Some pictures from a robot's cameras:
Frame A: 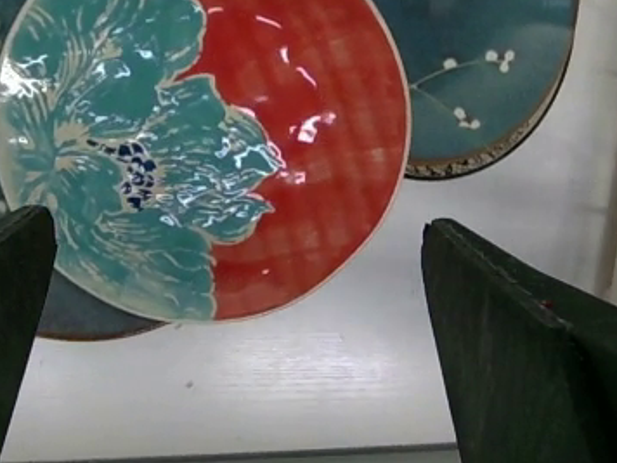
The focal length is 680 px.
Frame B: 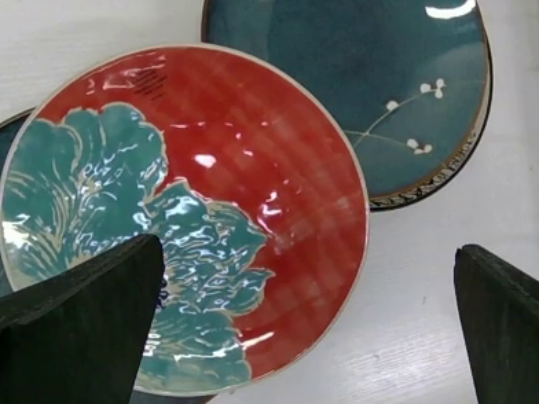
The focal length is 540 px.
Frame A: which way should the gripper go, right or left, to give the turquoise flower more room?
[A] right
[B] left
[A] right
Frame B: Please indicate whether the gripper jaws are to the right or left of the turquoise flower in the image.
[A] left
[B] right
[B] right
